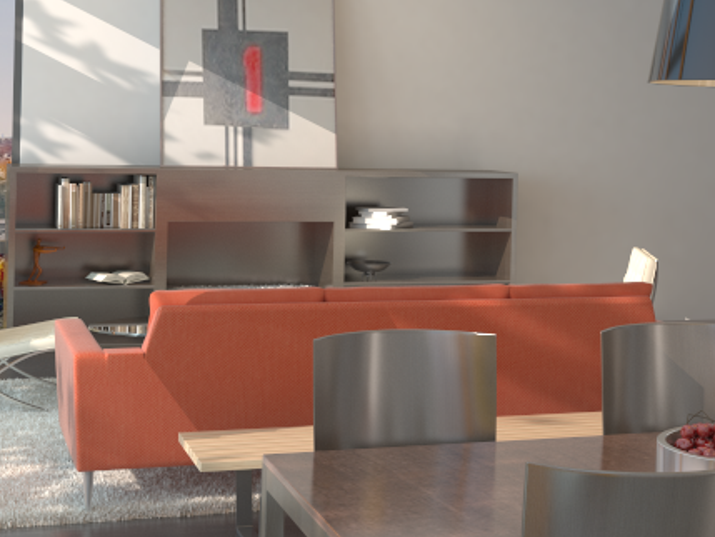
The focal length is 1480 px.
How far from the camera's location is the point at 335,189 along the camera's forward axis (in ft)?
32.7

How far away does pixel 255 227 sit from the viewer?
9.86 metres

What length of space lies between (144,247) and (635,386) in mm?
6622

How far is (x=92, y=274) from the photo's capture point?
9837 mm

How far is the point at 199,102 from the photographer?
1005cm

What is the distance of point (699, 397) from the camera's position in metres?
4.01

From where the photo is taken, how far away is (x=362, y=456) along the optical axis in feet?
11.6

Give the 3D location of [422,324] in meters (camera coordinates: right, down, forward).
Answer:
(0.26, 0.22, 5.81)

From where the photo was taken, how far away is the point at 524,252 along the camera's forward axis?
11.1 metres

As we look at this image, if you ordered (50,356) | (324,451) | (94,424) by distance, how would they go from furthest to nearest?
(50,356), (94,424), (324,451)

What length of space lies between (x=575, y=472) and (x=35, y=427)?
16.9 ft

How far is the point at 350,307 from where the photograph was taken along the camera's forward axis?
572cm

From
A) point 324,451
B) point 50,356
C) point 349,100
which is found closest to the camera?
point 324,451

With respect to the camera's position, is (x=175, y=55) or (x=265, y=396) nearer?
(x=265, y=396)

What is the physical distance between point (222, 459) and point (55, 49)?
222 inches

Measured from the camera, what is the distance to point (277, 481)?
340 cm

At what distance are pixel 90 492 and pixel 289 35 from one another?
5197 millimetres

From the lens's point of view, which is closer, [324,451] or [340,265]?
[324,451]

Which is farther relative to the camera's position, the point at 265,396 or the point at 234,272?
the point at 234,272

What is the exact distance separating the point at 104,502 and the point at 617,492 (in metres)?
3.81

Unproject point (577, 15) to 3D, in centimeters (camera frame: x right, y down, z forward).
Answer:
(166, -191, 1102)

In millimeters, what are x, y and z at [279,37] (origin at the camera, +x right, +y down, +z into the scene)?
(-541, -1598, 10237)

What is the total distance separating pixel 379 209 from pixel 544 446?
6.55 meters
